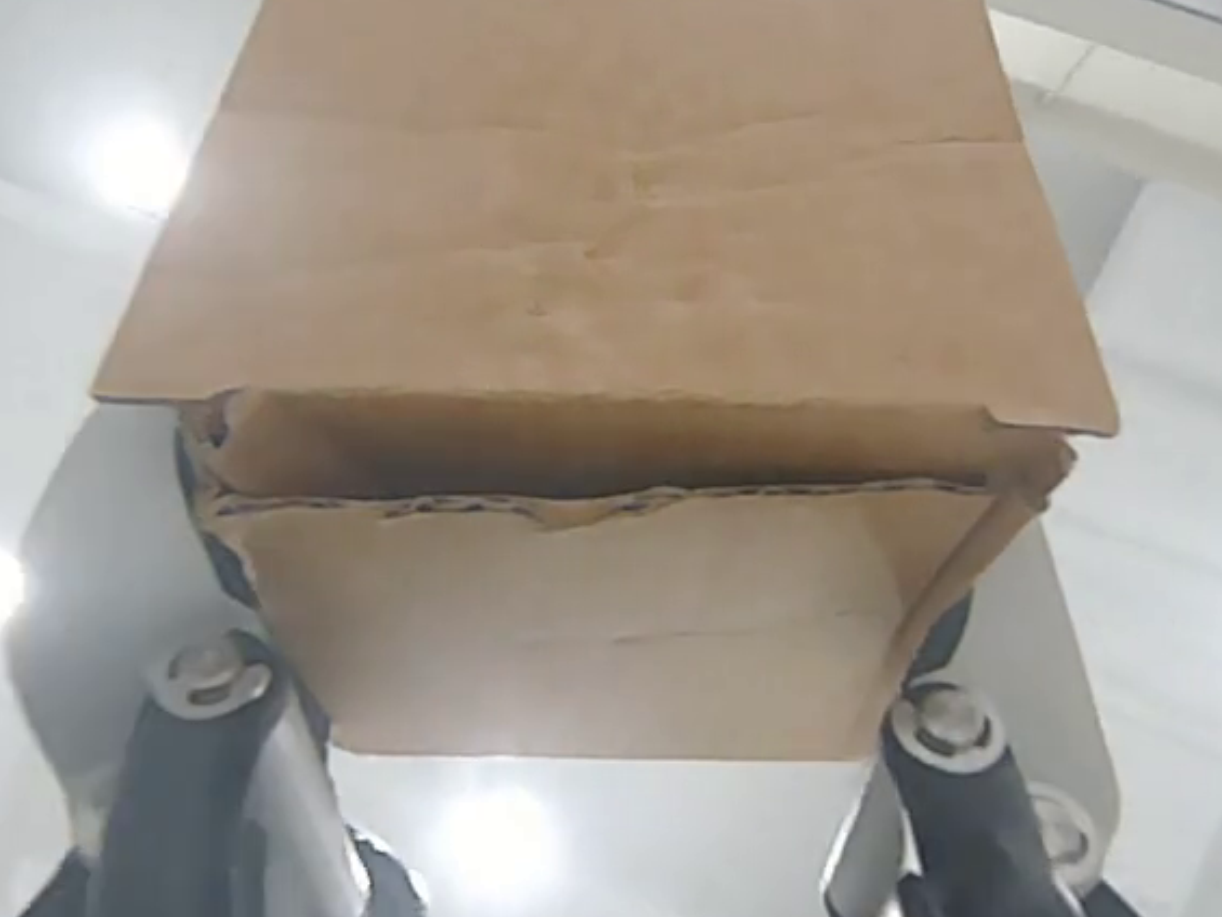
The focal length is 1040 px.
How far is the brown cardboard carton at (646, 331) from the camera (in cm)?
8.8
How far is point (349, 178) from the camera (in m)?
0.096
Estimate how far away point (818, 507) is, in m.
0.090
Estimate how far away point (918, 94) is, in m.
0.098
